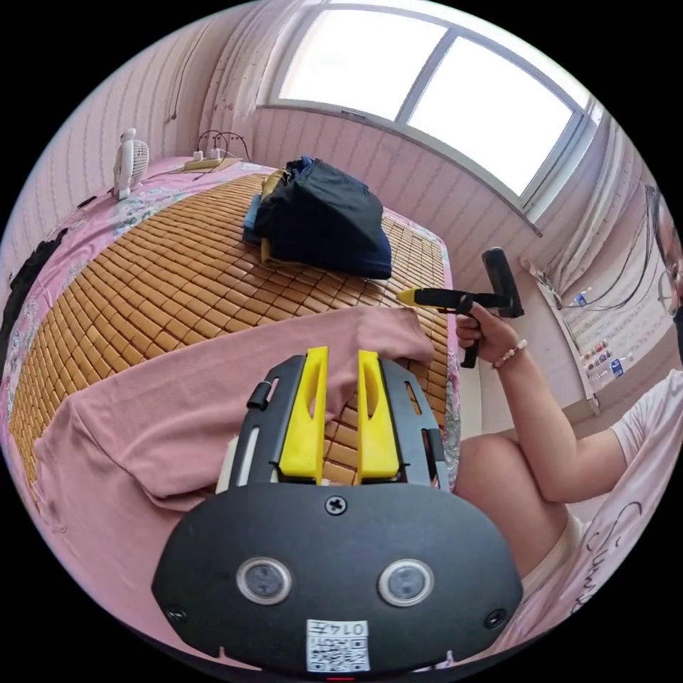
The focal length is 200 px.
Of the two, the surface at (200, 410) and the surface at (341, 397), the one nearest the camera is the surface at (200, 410).
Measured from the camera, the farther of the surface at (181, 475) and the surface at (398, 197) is the surface at (398, 197).
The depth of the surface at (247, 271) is 37.3 centimetres.
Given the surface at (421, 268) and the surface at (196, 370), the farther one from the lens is the surface at (421, 268).
